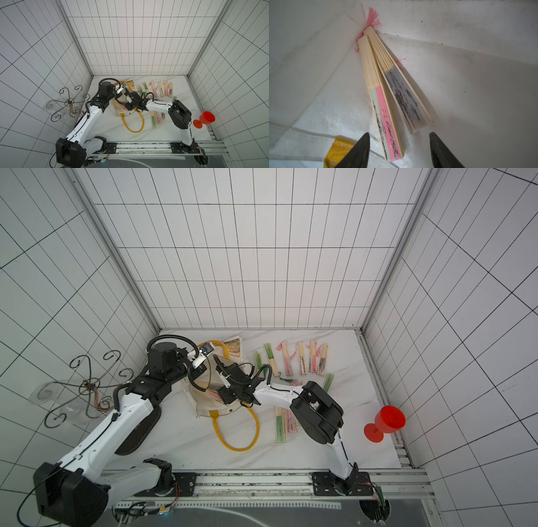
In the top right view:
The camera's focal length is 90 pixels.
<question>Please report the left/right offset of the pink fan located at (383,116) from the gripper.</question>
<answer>Best guess: 0.028 m to the left.</answer>
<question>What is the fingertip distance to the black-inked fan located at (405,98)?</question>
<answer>Roughly 0.068 m.</answer>
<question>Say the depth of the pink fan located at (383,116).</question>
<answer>Roughly 0.153 m.</answer>
